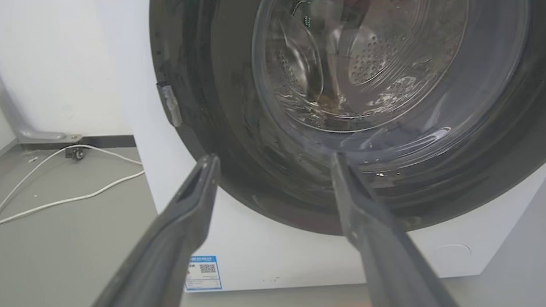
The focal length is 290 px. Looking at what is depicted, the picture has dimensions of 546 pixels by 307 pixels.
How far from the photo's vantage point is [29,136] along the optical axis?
1054 mm

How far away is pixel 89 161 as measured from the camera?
107.1cm

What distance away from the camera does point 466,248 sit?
53.9 centimetres

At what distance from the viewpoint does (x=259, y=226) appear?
484 mm

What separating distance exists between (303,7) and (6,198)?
3.547ft

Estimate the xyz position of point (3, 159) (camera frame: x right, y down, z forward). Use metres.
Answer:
(-1.016, 0.023, 1.083)

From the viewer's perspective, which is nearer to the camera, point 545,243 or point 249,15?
point 249,15

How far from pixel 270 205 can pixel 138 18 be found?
0.278 metres

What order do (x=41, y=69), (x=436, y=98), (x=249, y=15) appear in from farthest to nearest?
(x=41, y=69), (x=436, y=98), (x=249, y=15)

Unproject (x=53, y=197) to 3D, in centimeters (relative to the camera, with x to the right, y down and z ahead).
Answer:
(-68.9, 13.7, 91.2)

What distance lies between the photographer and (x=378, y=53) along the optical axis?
1.276 feet

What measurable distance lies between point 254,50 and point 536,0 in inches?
11.93

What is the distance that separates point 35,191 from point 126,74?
87.8cm

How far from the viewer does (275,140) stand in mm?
380

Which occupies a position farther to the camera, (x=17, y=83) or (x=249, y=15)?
(x=17, y=83)

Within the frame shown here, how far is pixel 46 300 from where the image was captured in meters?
0.626

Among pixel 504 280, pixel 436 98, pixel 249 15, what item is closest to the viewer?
pixel 249 15

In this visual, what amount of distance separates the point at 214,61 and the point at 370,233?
0.276m

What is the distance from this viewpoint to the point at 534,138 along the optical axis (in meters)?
0.348

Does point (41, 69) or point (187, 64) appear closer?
point (187, 64)

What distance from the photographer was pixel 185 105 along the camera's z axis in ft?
1.058

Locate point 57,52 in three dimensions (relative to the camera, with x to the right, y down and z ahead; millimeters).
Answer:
(-679, -320, 898)

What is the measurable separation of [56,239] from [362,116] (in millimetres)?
836
